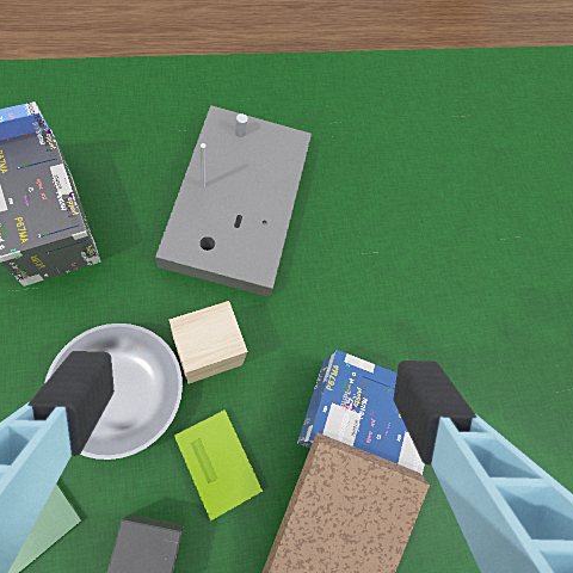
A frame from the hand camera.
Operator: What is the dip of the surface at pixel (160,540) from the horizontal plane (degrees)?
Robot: 0 deg.
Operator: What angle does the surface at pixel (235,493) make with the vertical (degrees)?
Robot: 90 deg.
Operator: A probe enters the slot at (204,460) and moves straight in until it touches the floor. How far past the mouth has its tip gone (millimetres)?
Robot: 4 millimeters.
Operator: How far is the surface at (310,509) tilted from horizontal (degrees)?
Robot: 22 deg.
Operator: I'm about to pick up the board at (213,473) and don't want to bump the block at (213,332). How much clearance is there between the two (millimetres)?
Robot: 32 millimeters.
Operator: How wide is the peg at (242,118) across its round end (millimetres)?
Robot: 11 millimeters.
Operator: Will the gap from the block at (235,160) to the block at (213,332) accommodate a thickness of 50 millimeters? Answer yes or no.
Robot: No.
